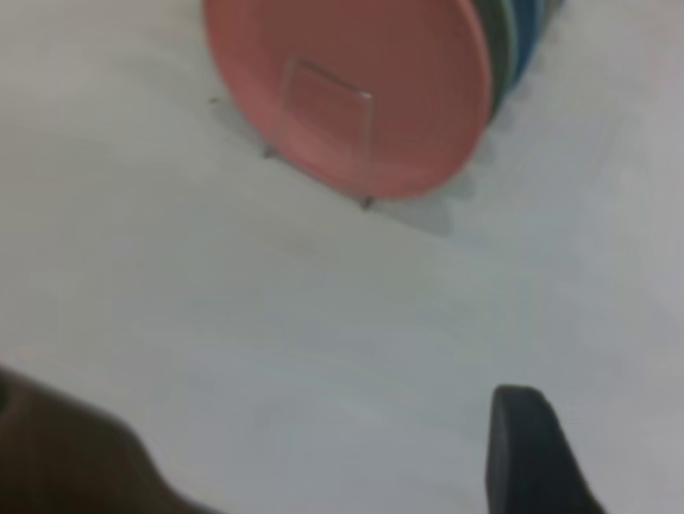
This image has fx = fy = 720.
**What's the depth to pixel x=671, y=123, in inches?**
23.2 in

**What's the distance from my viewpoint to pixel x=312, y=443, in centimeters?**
42.4 cm

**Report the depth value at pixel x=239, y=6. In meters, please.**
0.464 m

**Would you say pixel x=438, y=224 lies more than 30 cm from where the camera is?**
Yep

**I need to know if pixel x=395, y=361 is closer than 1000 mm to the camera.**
Yep

